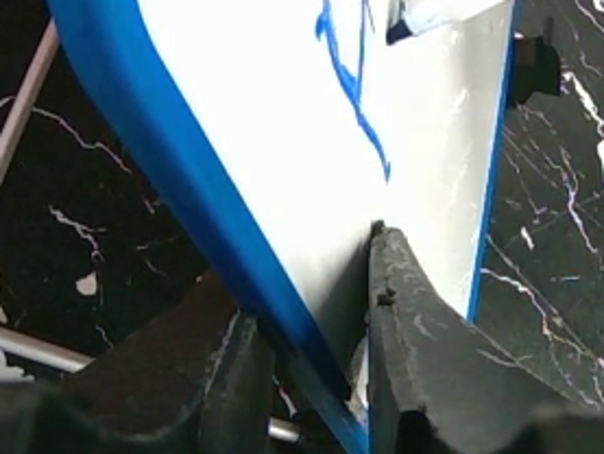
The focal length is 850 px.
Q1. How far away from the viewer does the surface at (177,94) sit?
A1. 8.4 centimetres

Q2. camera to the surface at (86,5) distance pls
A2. 7.3 centimetres

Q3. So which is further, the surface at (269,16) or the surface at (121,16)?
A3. The surface at (269,16)

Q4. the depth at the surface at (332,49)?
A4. 12.5 centimetres

